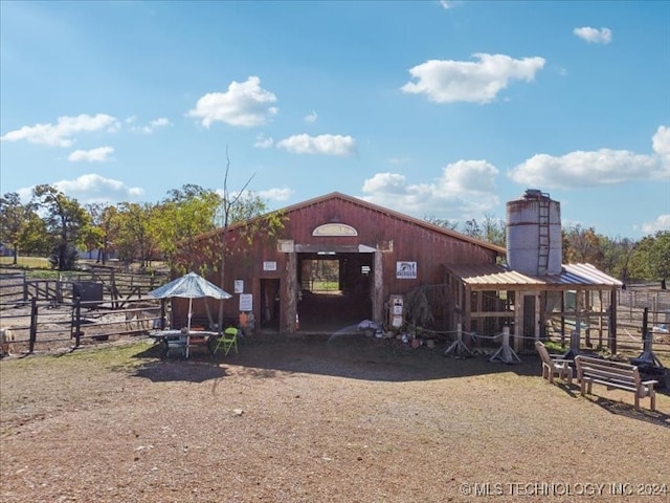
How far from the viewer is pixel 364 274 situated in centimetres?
2931

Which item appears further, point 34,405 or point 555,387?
point 555,387

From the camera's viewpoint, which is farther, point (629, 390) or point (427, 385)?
point (427, 385)

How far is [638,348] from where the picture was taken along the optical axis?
15.7m

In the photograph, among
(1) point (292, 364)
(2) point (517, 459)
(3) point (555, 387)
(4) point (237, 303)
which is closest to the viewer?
(2) point (517, 459)

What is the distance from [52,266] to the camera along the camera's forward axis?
45.9 meters

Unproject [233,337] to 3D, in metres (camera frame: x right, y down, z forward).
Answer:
(-2.90, 2.48, 14.23)

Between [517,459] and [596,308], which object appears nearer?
[517,459]

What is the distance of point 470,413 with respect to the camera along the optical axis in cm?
870

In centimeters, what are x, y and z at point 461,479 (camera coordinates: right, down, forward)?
(152, 275, 598)

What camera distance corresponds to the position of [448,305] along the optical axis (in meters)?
16.5

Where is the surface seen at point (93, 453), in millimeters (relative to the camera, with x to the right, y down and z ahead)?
(-3236, 2702, 6637)

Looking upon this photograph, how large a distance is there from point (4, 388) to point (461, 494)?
30.2ft

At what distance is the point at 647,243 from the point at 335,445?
4735cm

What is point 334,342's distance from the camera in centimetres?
1586

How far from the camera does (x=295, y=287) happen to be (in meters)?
16.9

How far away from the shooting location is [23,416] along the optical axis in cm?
830

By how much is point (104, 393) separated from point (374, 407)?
5.28 m

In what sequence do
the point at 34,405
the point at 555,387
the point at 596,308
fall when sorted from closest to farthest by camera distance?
the point at 34,405
the point at 555,387
the point at 596,308

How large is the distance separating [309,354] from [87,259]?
6530cm

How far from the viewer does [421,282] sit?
1689 cm

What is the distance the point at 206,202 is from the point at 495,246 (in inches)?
387

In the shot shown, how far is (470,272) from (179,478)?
1141 centimetres
